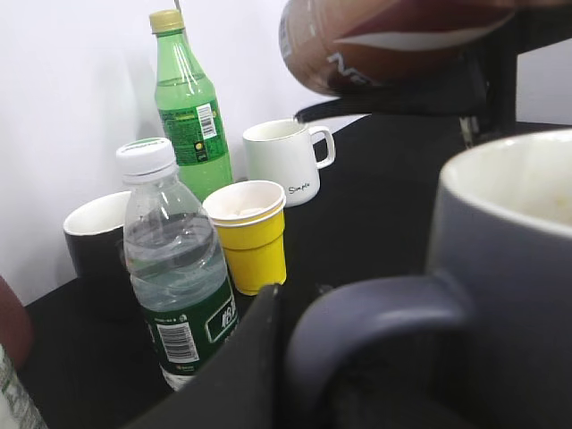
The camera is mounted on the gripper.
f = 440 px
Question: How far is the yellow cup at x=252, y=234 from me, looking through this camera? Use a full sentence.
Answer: Looking through the camera, the yellow cup at x=252, y=234 is about 35.3 cm away.

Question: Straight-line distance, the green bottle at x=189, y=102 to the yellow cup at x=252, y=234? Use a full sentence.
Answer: The distance of the green bottle at x=189, y=102 from the yellow cup at x=252, y=234 is about 15.8 cm.

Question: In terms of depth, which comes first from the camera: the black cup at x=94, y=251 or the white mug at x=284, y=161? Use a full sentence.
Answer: In the comparison between the black cup at x=94, y=251 and the white mug at x=284, y=161, the closer to the camera is the black cup.

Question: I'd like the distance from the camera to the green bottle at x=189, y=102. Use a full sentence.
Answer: The scene depth at the green bottle at x=189, y=102 is 42.8 cm.

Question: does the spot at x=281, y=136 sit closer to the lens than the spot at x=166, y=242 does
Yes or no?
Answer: no

